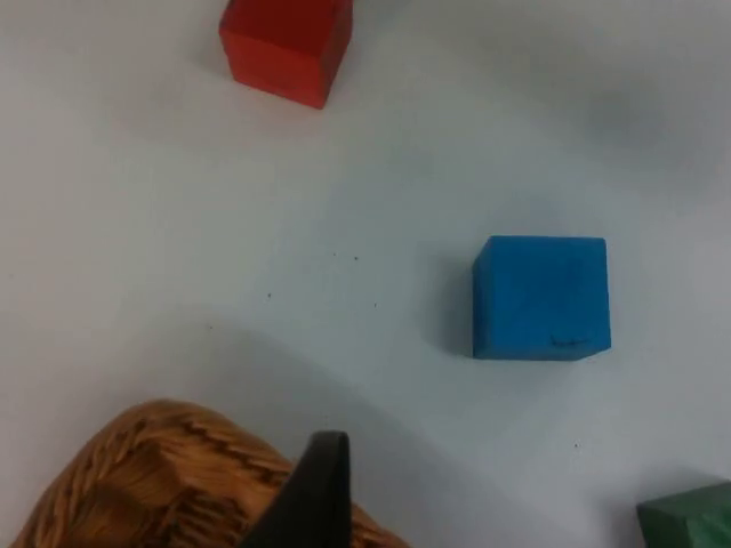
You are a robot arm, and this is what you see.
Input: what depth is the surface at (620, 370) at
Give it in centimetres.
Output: 33.5 cm
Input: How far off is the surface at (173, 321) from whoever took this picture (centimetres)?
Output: 33.8 cm
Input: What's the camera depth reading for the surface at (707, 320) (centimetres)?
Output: 34.1 cm
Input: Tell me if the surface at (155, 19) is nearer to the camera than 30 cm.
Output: no
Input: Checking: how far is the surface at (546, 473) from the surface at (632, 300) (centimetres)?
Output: 9.3 cm
